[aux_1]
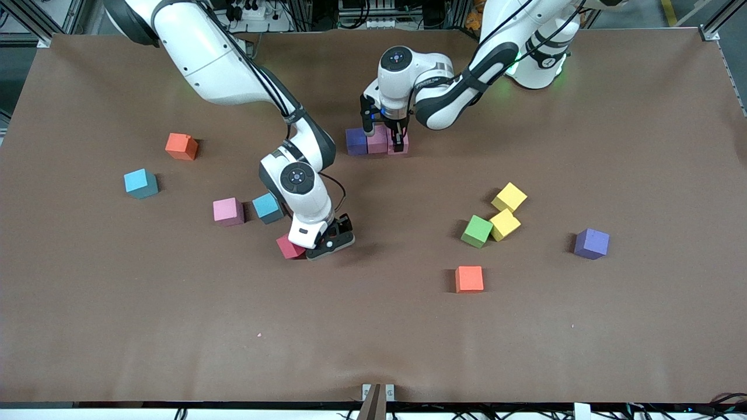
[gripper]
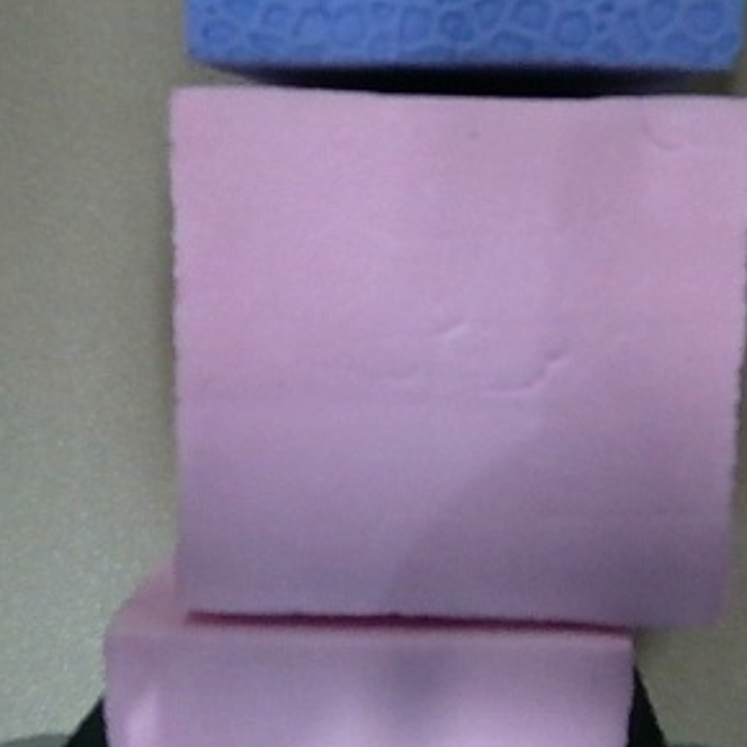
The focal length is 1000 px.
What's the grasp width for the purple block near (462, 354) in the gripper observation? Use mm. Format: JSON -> {"value_mm": 61}
